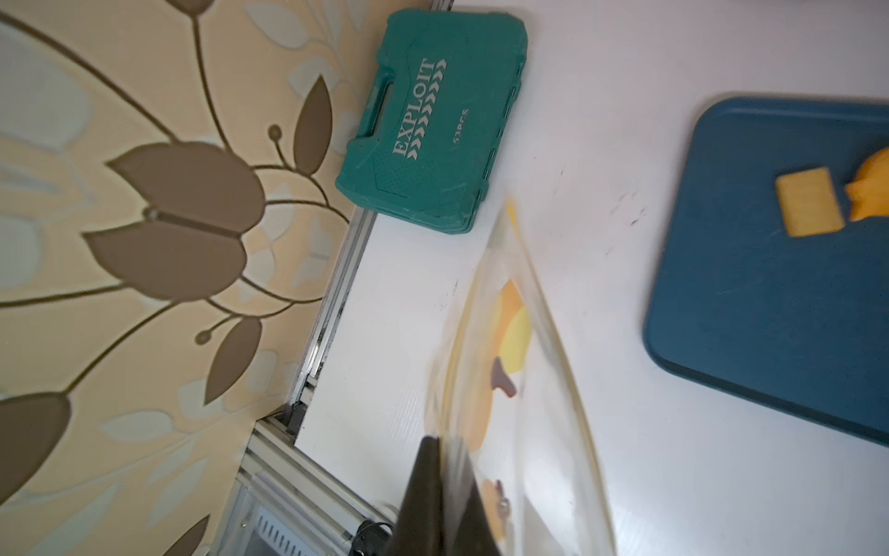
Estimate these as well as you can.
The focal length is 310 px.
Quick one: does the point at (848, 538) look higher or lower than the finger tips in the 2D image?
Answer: In the 2D image, the point at (848, 538) appears lower than the finger tips.
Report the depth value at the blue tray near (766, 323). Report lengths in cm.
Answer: I'd say 28.8cm.
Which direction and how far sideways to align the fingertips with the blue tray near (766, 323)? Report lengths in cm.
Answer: Roughly 30.2cm right for the blue tray near (766, 323).
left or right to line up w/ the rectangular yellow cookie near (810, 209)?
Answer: right
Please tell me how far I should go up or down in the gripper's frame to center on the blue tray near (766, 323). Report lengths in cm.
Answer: Go 7.8cm down.
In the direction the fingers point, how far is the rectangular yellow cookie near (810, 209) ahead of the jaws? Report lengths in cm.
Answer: The rectangular yellow cookie near (810, 209) is 21.1cm ahead.
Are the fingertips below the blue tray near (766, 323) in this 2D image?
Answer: Yes.
